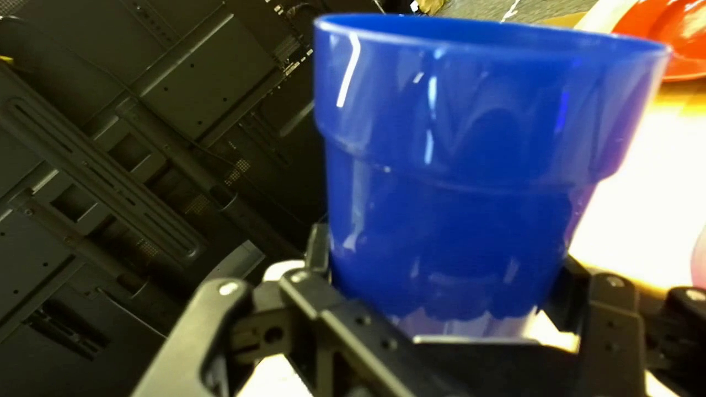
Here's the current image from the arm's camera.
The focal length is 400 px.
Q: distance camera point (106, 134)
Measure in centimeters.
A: Approximately 83.4 centimeters.
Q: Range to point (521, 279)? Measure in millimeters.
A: Approximately 110 millimeters.
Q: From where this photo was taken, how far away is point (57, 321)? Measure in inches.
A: Approximately 34.8 inches.
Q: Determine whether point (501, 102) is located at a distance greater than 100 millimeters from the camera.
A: No.
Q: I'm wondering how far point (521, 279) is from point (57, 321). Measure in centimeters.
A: Approximately 106.7 centimeters.
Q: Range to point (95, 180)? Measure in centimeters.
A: Approximately 81.6 centimeters.
